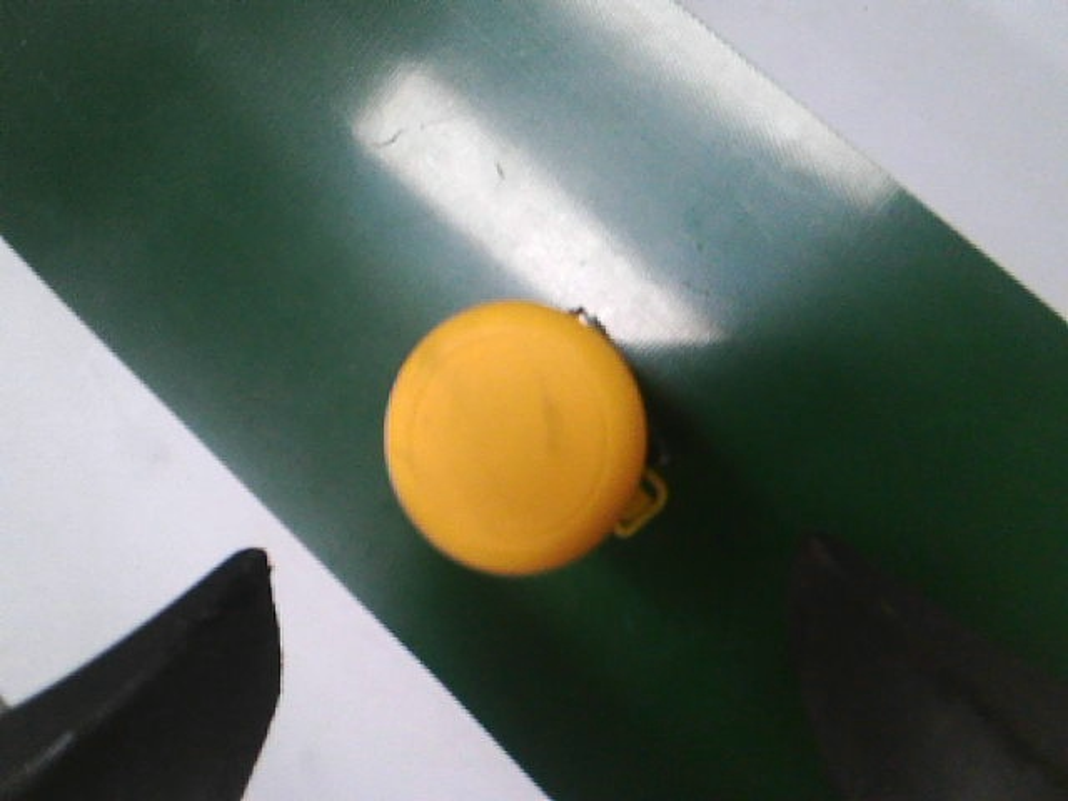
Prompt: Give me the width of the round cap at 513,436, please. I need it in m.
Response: 0.043

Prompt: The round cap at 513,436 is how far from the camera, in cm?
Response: 12.7

